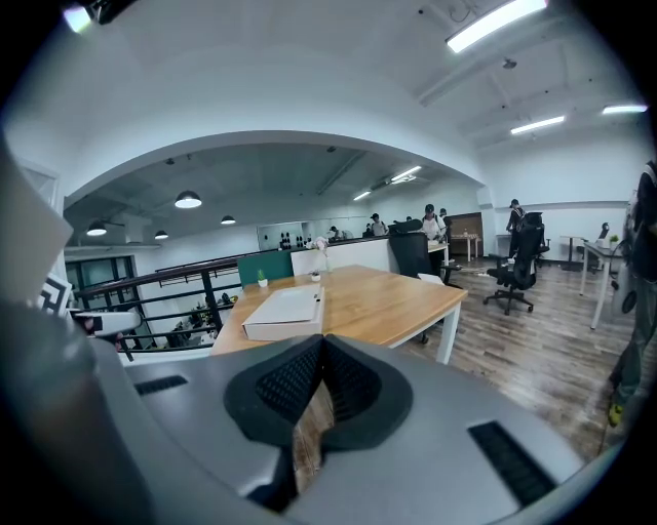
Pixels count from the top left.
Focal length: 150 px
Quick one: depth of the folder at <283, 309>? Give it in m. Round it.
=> I'd say 0.51 meters.
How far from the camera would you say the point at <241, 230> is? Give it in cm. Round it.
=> 571 centimeters, roughly.
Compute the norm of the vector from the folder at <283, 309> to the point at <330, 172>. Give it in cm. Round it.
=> Approximately 564 centimeters.
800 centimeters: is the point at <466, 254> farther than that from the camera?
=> Nope.
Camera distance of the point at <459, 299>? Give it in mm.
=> 513 millimeters.
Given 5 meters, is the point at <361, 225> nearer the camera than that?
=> Nope.
